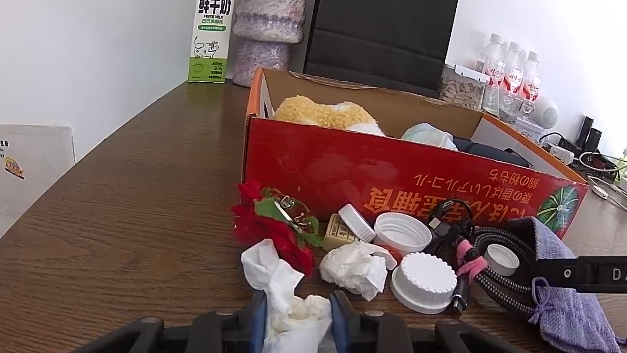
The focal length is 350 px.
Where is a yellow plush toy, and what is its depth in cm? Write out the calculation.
Pixel: (297, 109)
Opposite edges: (279, 106), (375, 120)
Apparent size = √((375 - 279)² + (120 - 106)²) = 97 px
Physical size ≈ 9.4 cm
Distance from the camera = focal length × physical size / apparent size = 350 × 9.4 / 97 = 33.9 cm
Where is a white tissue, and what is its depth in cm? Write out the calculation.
Pixel: (358, 268)
Opposite edges: (329, 252), (385, 278)
Apparent size = √((385 - 329)² + (278 - 252)²) = 62 px
Physical size ≈ 3.4 cm
Distance from the camera = focal length × physical size / apparent size = 350 × 3.4 / 62 = 19.2 cm
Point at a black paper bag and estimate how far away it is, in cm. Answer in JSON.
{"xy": [384, 5], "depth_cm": 52.8}
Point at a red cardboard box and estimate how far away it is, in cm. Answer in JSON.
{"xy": [327, 168], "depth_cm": 22.4}
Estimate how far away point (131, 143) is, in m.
0.324
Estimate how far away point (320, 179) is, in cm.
22.8
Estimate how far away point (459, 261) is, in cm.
21.1
